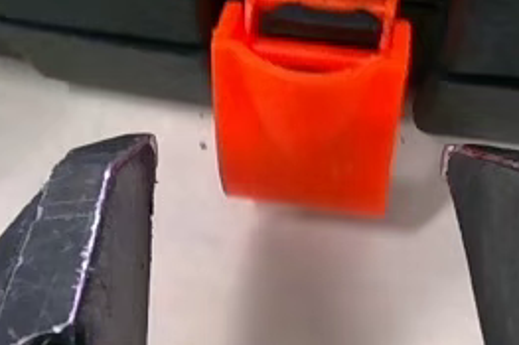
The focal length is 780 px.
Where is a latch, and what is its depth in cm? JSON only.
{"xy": [308, 115], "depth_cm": 11.4}
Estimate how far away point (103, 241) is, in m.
0.074
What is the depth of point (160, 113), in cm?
15.6
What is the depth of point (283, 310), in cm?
13.4
